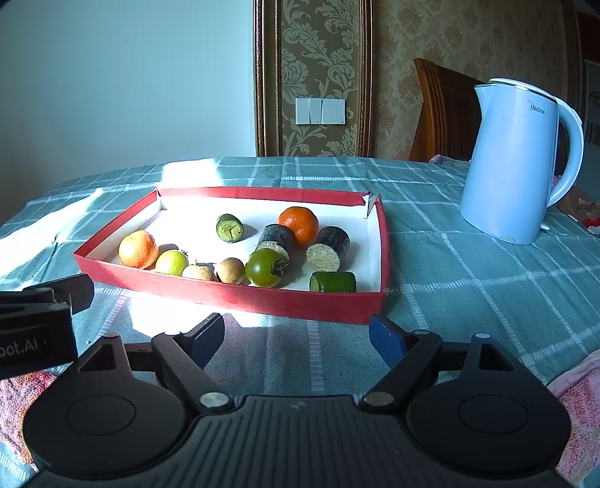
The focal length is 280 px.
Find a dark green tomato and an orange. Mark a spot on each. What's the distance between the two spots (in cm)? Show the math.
Dark green tomato: at (265, 265), depth: about 23.1 cm
Orange: at (300, 221), depth: about 28.0 cm
Offset across the image: about 5.1 cm
Depth offset = 28.0 - 23.1 = 4.9 cm
Total distance = sqrt(offset across the image^2 + depth offset^2) = sqrt(5.1^2 + 4.9^2) = 7.1 cm
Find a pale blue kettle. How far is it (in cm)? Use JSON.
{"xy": [509, 192], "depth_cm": 30.1}
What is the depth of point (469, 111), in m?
0.935
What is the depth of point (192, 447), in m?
0.040
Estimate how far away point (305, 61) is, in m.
0.739
